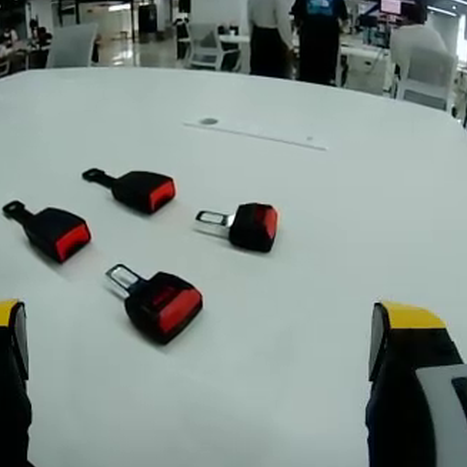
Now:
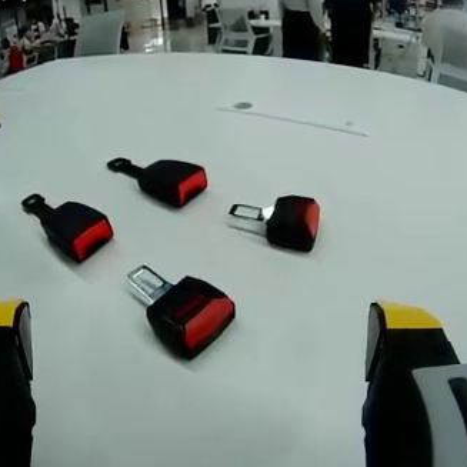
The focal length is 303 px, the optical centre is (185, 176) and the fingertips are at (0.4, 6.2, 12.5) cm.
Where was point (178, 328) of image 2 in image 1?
[154, 315]
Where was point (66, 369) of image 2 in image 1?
[53, 357]
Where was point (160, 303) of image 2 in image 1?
[136, 296]
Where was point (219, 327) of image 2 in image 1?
[189, 315]
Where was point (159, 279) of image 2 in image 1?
[134, 275]
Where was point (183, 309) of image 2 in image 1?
[158, 298]
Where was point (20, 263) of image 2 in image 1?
[4, 264]
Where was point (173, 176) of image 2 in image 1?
[144, 185]
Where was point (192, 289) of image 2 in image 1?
[163, 282]
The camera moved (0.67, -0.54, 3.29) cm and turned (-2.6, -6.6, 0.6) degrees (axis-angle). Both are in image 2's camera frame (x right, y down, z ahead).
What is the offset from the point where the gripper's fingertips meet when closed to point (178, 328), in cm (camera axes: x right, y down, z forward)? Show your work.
In image 1: (154, 315)
Lens distortion: significant, but it mostly cancels in the depth
Corrected for the turn = (154, 315) rotated by (2.6, 6.6, -0.6) degrees = (191, 298)
Shift in y = 298 - 328 = -30 px
Pixels from centre = 298 - 176 = 122 px
Depth = (focal length * move down - pixels from centre * move ahead) / shift = (303 * (-0.54) - 122 * 3.29) / (-30) = (-163.62 - 401.38) / (-30) = -565 / (-30) = 18.8 cm
Right of the camera: about -0.5 cm
Down from the camera: about 10.4 cm
Offset = (right, down, depth) - fingertips = (-0.5, 10.4, 18.8) - (0.4, 6.2, 12.5) = (-0.9, 4.2, 6.3) cm
Between the fingers? no
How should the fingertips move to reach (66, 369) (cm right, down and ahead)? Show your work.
In image 1: (53, 357)
Lens distortion: too large to triangulate
Depth by eye: about 18.0 cm
Right of the camera: about -8.9 cm
Down from the camera: about 14.5 cm
Offset = (right, down, depth) - fingertips = (-8.9, 14.5, 18.0) - (0.4, 6.2, 12.5) = (-9.3, 8.3, 5.5) cm
Between the fingers? no
